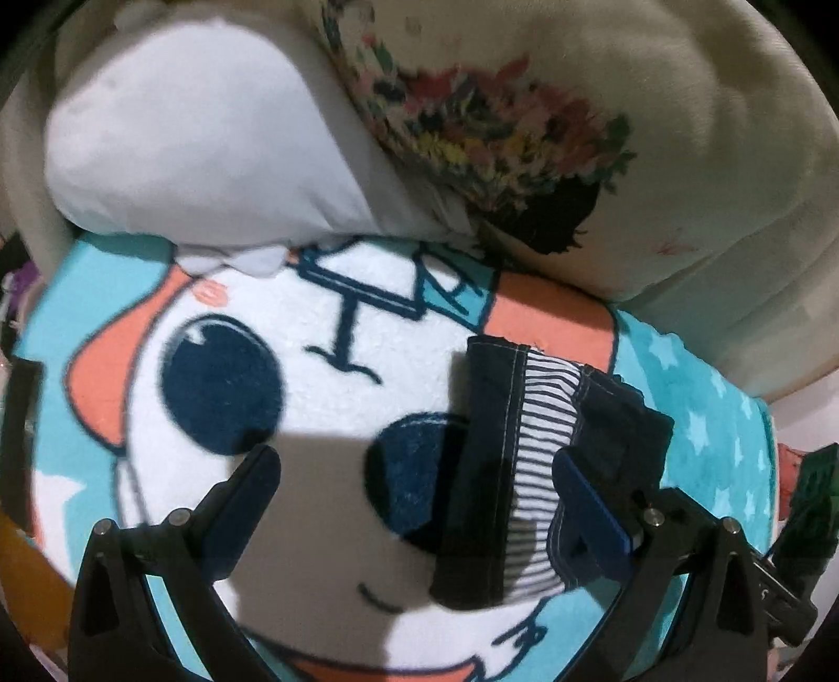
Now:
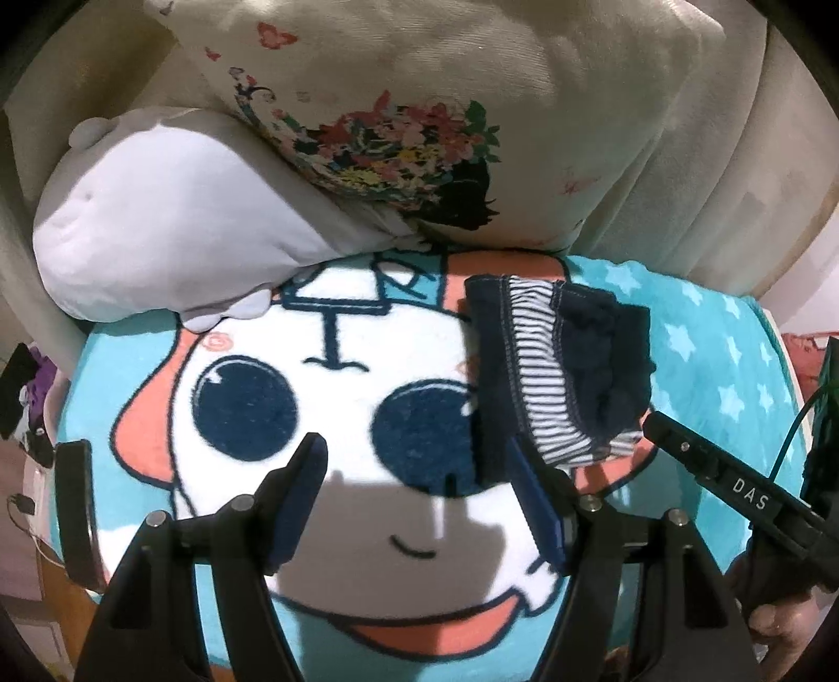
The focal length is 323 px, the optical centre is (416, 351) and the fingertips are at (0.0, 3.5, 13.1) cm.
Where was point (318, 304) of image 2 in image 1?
[341, 283]
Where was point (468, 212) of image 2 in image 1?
[549, 233]
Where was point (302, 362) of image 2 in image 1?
[304, 349]
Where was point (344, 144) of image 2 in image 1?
[441, 103]
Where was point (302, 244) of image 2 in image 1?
[343, 207]
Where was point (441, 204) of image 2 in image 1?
[523, 214]
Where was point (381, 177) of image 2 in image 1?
[469, 158]
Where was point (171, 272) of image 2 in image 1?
[180, 196]
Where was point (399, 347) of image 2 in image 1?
[424, 365]
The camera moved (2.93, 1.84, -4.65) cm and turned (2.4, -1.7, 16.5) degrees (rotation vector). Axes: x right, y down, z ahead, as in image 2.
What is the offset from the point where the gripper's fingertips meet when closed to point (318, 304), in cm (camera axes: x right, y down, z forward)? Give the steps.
Match in image 1: (341, 283)
Lens distortion: too large to triangulate
Estimated depth ≈ 28.2 cm
Right of the camera ≈ -8.9 cm
Down from the camera ≈ -4.3 cm
Offset = (right, down, depth) - fingertips = (-8.9, -4.3, 28.2) - (0.0, 3.5, 13.1) = (-8.9, -7.8, 15.1) cm
Between the fingers? no
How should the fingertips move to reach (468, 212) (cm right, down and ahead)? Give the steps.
Match in image 1: (549, 233)
Lens distortion: too large to triangulate
Estimated depth ≈ 24.5 cm
Right of the camera ≈ 4.2 cm
Down from the camera ≈ -11.4 cm
Offset = (right, down, depth) - fingertips = (4.2, -11.4, 24.5) - (0.0, 3.5, 13.1) = (4.2, -14.9, 11.4) cm
Between the fingers? no
